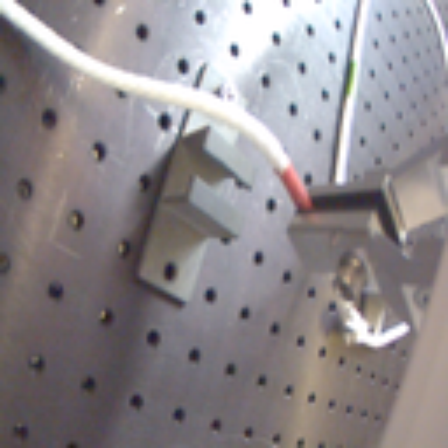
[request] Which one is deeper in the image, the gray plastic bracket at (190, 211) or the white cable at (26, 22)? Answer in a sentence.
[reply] I'd go with the gray plastic bracket.
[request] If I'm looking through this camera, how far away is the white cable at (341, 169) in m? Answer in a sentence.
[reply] It's roughly 0.240 meters from the lens.
